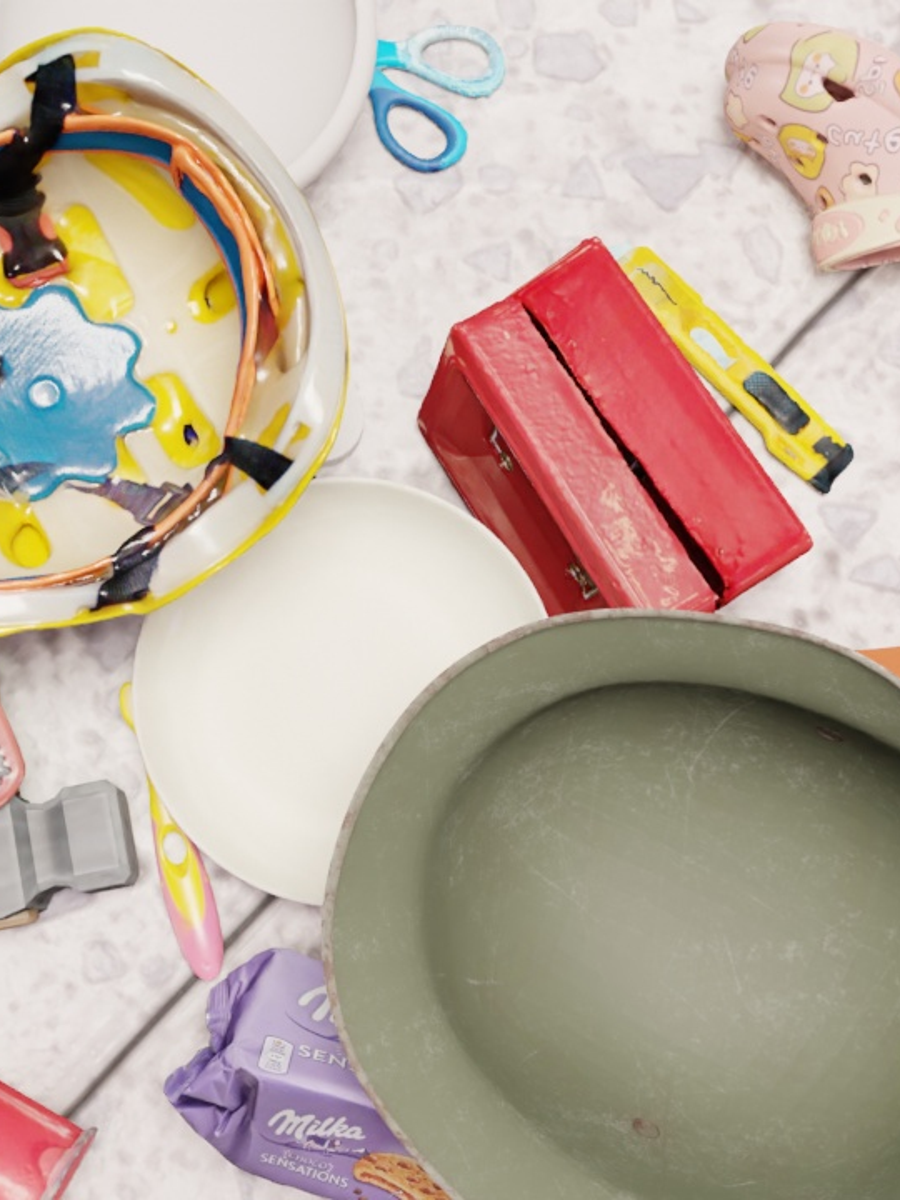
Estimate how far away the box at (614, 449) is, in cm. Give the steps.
Endpoints: (497, 302), (715, 610)
Real size ≈ 15.9 cm
Size in pixels = √((715 - 497)² + (610 - 302)²) = 377 px
Focal length ≈ 1530 px
Distance = focal length × real size / size in pixels = 1530 × 15.9 / 377 = 64.5 cm
